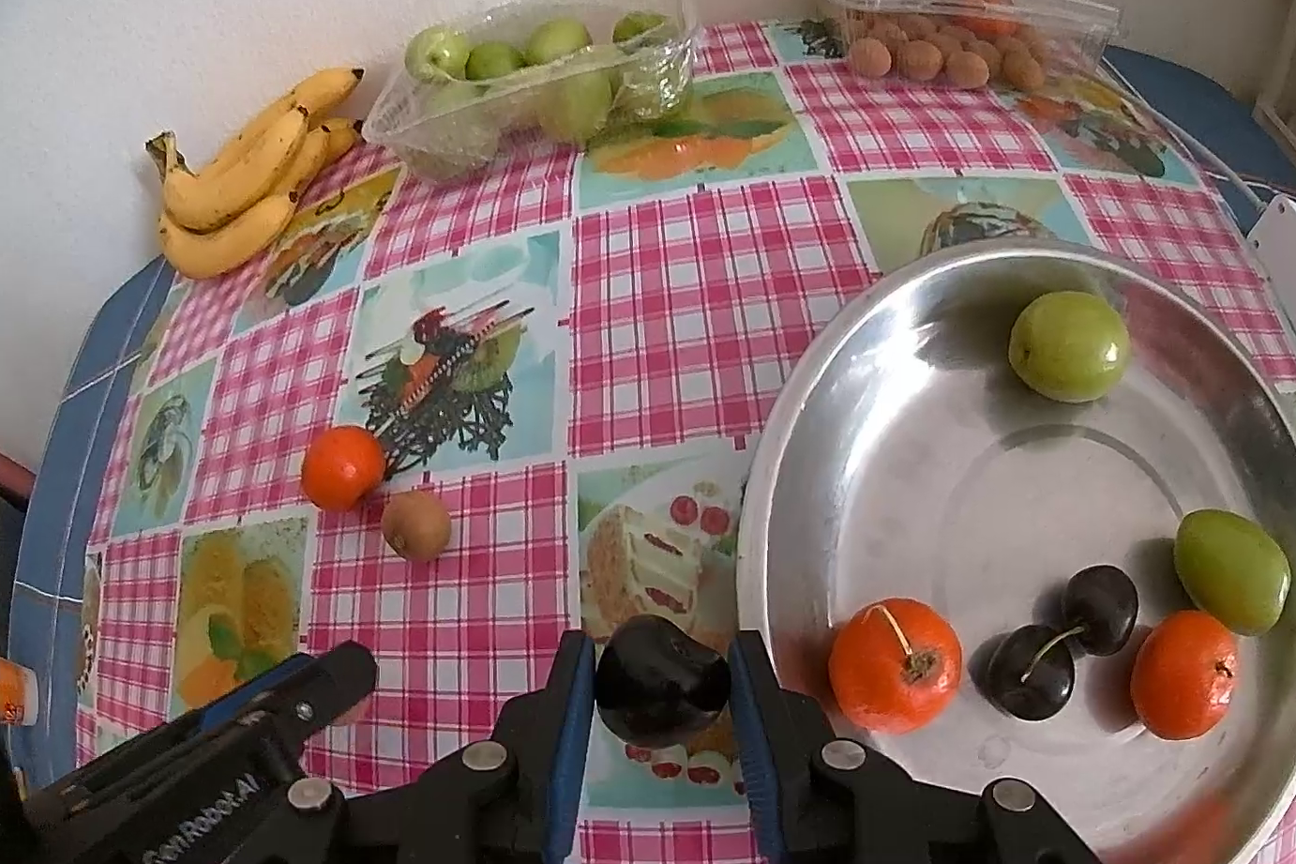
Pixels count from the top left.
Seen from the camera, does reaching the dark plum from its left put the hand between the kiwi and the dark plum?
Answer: Yes.
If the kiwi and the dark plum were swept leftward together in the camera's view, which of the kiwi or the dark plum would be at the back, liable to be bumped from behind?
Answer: The dark plum.
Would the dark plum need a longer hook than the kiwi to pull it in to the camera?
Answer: No.
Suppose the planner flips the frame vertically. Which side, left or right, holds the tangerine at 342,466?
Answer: Left.
